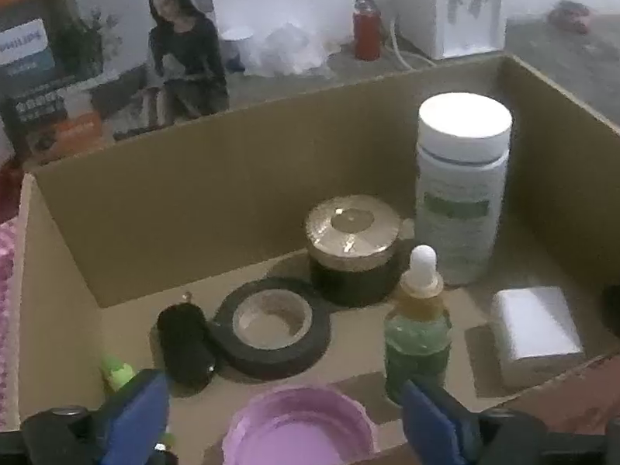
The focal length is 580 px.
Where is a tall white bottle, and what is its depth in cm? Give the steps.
Location: (463, 187)
Edges: (415, 186), (505, 192)
Apparent size = sqrt((505 - 415)^2 + (192 - 186)^2) = 90 px
True size ≈ 4.9 cm
Distance = focal length * true size / apparent size = 580 * 4.9 / 90 = 31.6 cm
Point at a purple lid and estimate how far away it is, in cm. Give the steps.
Location: (300, 438)
Edges: (223, 458), (363, 409)
Apparent size = sqrt((363 - 223)^2 + (458 - 409)^2) = 148 px
True size ≈ 6.6 cm
Distance = focal length * true size / apparent size = 580 * 6.6 / 148 = 25.9 cm
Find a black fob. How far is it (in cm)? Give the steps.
Location: (185, 345)
Edges: (162, 353), (209, 341)
Apparent size = sqrt((209 - 162)^2 + (353 - 341)^2) = 49 px
True size ≈ 2.7 cm
Distance = focal length * true size / apparent size = 580 * 2.7 / 49 = 32.0 cm
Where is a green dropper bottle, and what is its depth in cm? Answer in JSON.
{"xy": [417, 327], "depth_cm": 23.7}
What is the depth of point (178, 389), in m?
0.299
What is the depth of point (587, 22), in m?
1.683
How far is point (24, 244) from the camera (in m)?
0.238
